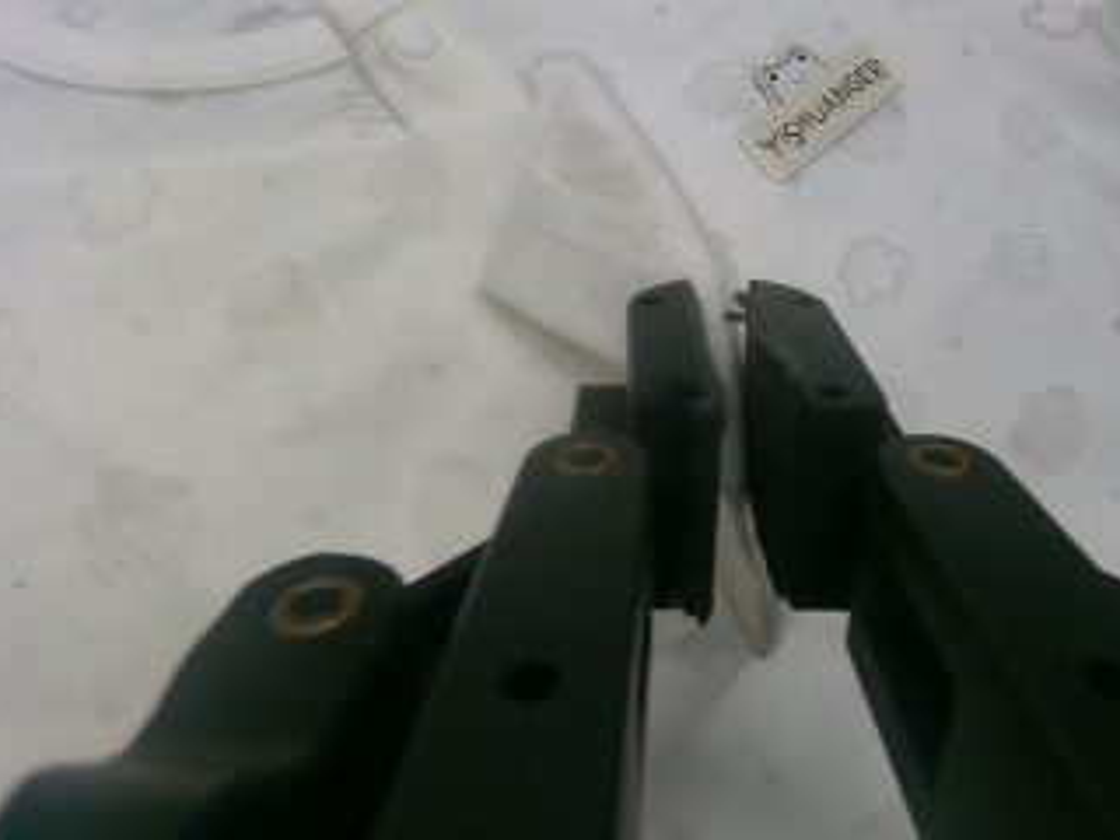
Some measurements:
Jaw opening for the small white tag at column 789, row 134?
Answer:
Somewhere near 1.2 cm.
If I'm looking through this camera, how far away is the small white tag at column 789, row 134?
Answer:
Approximately 15.3 cm.
